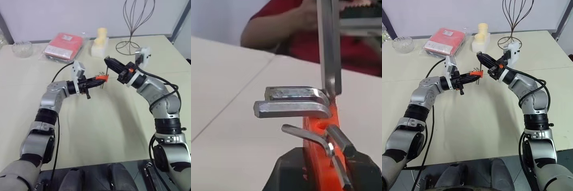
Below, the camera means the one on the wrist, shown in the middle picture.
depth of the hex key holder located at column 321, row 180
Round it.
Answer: About 0.07 m.
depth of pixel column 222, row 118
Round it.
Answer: About 0.37 m.
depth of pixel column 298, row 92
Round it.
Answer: About 0.09 m.
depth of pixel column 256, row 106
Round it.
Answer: About 0.08 m.
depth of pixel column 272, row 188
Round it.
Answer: About 0.07 m.
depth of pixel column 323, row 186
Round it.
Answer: About 0.07 m.
